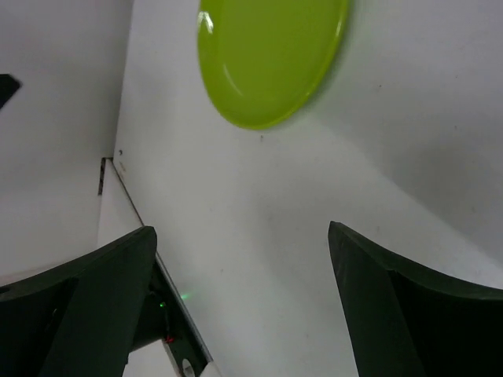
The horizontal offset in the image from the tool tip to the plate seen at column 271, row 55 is 1.8 cm right.
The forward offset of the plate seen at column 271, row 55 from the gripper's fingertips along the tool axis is 12.2 cm.
